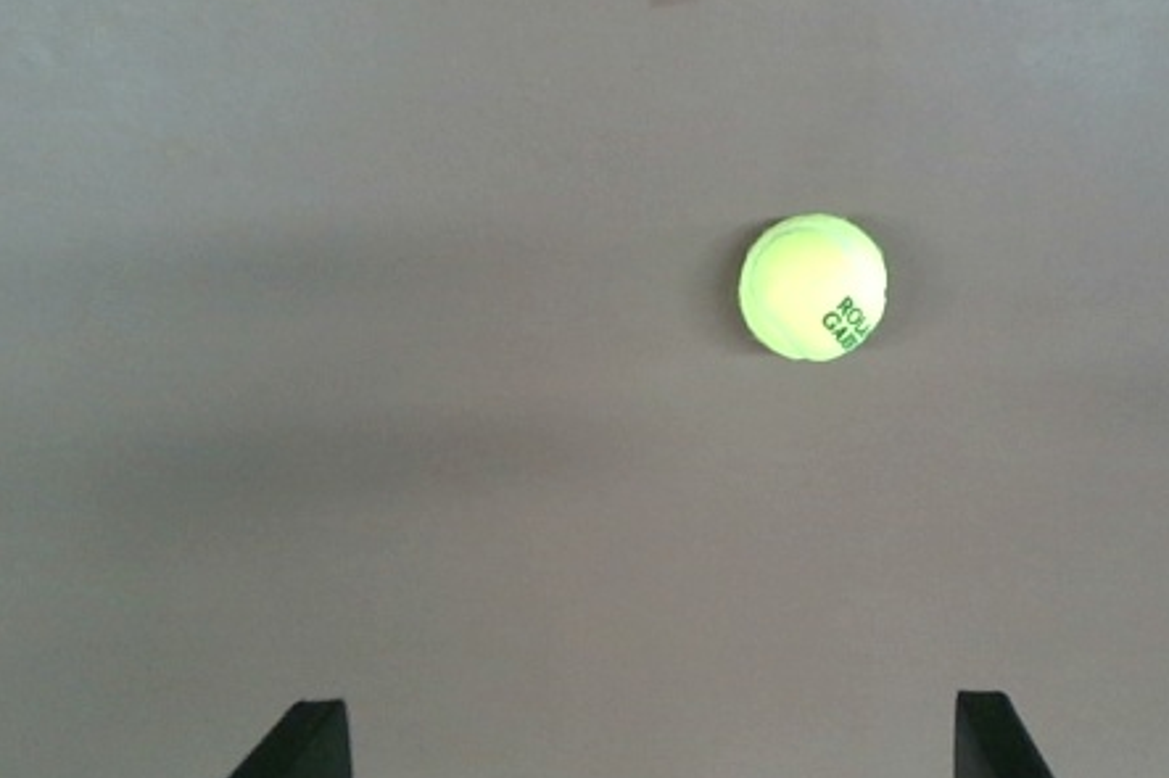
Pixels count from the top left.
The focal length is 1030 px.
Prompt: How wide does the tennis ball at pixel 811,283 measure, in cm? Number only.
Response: 6.8

